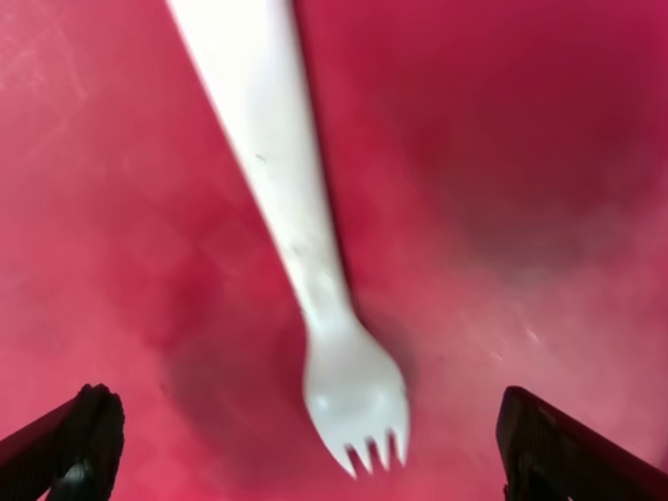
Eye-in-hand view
Find the depth of point [560, 39]. 0.105 m
What's the camera's distance to point [3, 196]? 0.093 m
Camera-to-point [597, 412] range? 0.152 m
